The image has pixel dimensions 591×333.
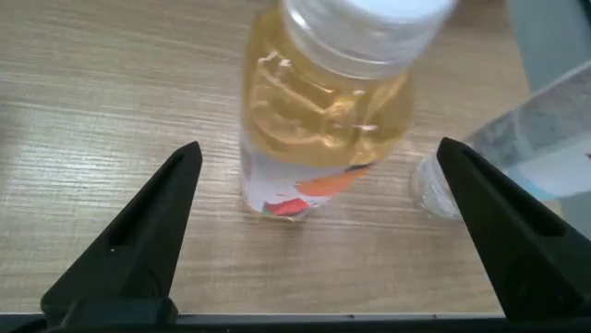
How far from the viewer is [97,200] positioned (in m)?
0.224

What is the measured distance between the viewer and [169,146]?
248 millimetres

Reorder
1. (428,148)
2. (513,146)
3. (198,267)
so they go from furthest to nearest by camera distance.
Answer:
(428,148) → (198,267) → (513,146)

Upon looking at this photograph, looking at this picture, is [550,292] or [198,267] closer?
[550,292]

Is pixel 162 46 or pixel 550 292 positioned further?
pixel 162 46

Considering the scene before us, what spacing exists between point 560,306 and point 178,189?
10.6cm

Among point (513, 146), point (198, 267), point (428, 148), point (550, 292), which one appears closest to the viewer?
point (550, 292)

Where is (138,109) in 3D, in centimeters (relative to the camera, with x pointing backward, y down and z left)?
(-25.3, -4.7, 13.1)

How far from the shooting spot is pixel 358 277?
0.831 ft

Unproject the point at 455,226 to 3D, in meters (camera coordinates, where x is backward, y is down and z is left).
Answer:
(-0.287, 0.058, -0.154)

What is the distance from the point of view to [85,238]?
215mm

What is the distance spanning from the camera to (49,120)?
23.5 centimetres

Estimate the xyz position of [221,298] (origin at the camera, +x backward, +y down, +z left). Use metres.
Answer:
(-0.225, 0.099, 0.055)

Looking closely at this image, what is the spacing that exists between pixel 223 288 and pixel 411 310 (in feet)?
0.515

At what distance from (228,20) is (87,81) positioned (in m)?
0.139

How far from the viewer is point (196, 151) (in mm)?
119

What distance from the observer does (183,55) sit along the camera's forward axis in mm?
277

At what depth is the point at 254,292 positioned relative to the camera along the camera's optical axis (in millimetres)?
231

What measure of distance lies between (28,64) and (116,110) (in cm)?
7.9

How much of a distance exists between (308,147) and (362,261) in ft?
0.567

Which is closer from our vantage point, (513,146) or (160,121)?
(513,146)

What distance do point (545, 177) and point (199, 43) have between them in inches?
11.19

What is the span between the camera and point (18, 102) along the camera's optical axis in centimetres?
23.3
